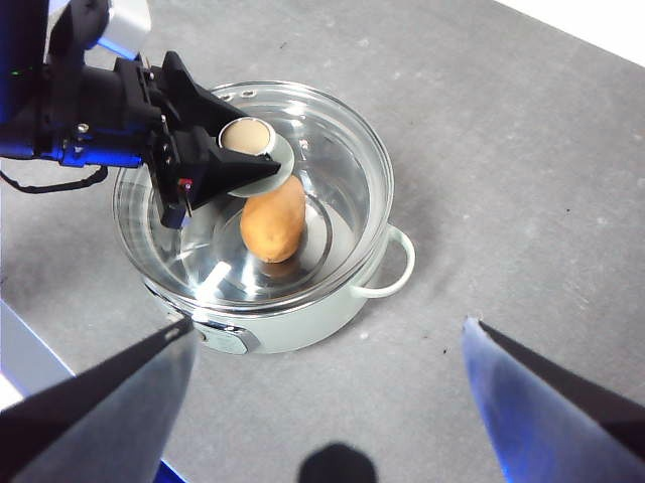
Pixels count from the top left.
Q: How much further along its pointing direction must the tool tip go to reach the level of the potato at x=272, y=223 in metres? Format: JSON
A: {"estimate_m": 0.294}
Q: Checking alignment with the potato at x=272, y=223: does the arm go left or right? Format: JSON
A: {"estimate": "left"}
